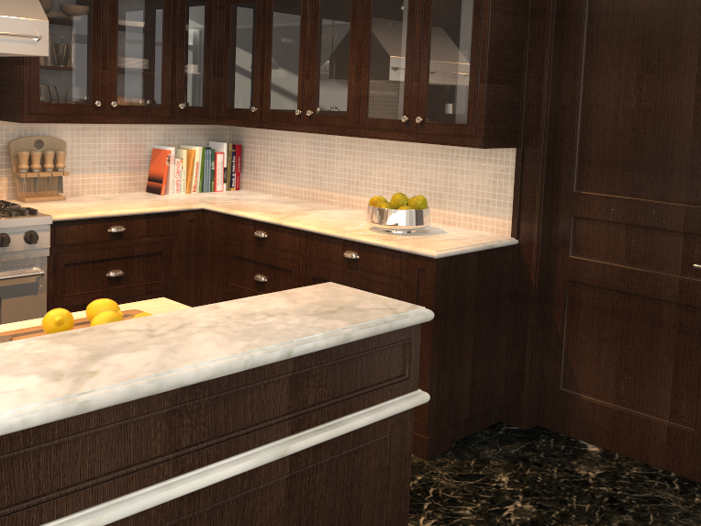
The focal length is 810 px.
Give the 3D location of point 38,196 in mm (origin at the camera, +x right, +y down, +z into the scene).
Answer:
(-1684, -361, 4427)

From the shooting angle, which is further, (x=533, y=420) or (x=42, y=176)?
(x=42, y=176)

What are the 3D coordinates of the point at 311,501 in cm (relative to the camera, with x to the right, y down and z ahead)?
(-7, 46, 164)

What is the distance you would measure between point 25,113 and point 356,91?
1.68 metres

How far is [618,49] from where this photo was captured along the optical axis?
347cm

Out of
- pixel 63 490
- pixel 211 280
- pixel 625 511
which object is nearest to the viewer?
pixel 63 490

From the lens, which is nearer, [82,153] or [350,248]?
[350,248]

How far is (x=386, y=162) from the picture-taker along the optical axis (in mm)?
4391

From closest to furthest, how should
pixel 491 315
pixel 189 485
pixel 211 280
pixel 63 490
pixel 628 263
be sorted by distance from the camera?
1. pixel 63 490
2. pixel 189 485
3. pixel 628 263
4. pixel 491 315
5. pixel 211 280

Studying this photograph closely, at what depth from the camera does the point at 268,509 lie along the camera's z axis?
156cm

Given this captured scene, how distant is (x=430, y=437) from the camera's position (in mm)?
3595

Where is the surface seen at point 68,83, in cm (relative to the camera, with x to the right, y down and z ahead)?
(-148, -94, 423)

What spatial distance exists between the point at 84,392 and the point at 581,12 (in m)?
3.03

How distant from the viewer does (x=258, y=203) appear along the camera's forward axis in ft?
15.4

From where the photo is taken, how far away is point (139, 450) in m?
1.33

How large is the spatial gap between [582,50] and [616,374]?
148 cm

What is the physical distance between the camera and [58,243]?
4033 mm

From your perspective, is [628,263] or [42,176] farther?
[42,176]

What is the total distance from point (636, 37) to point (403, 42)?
1079 millimetres

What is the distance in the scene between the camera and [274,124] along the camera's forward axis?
4.56 metres

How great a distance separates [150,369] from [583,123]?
111 inches

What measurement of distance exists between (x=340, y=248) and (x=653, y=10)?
175cm

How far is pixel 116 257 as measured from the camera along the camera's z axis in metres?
4.27
